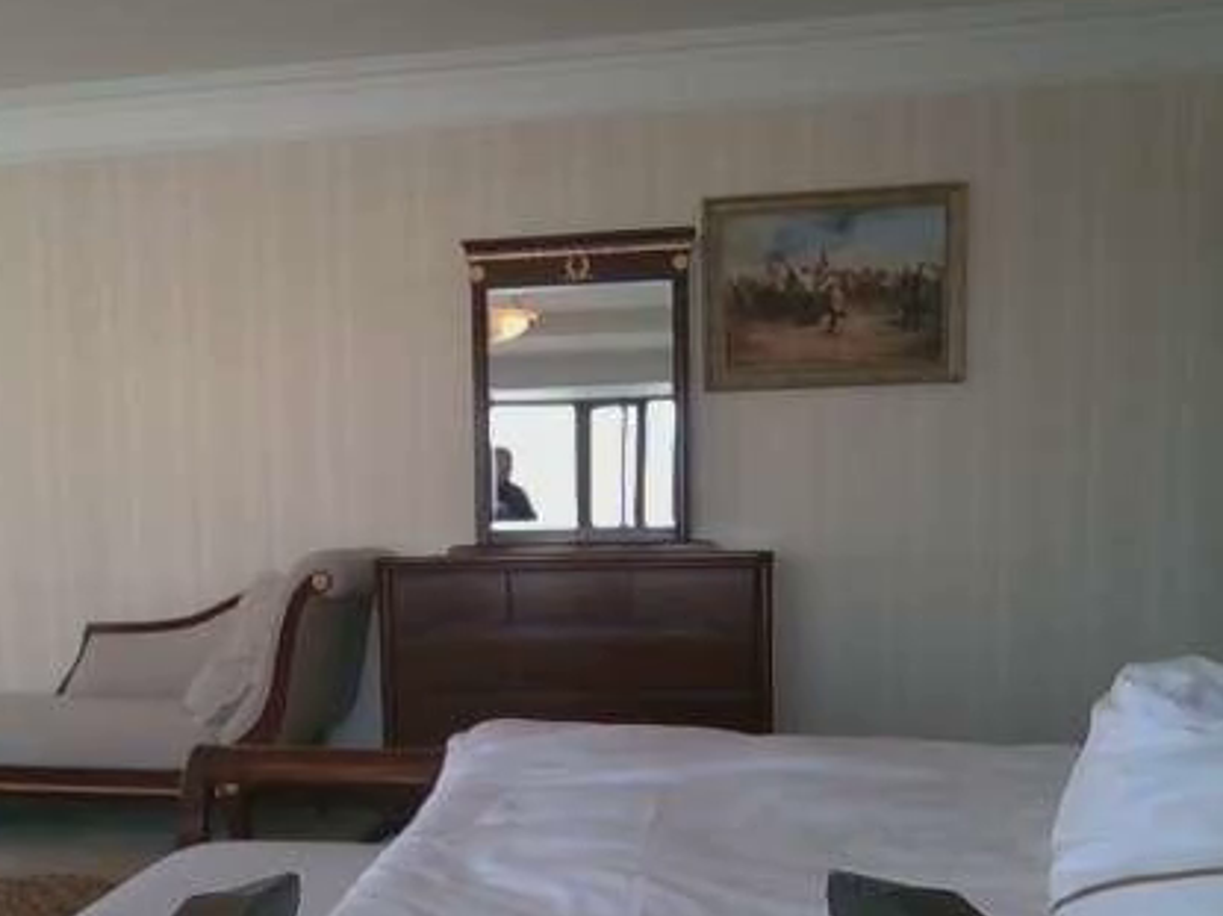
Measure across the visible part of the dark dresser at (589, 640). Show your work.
Real size ≈ 113.8 cm
Edge pixels: (380, 650), (772, 633)
Size in the image = √((772 - 380)² + (650 - 633)²) = 392 px
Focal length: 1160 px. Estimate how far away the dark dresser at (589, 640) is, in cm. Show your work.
Distance from the camera = focal length × real size / size in the image = 1160 × 113.8 / 392 = 336.8 cm
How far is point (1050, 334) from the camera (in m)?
3.521
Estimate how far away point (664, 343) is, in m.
3.668
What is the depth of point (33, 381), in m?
4.043
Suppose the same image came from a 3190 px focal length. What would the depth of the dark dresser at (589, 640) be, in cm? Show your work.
Distance from the camera = focal length × real size / size in the image = 3190 × 113.8 / 392 = 926.1 cm
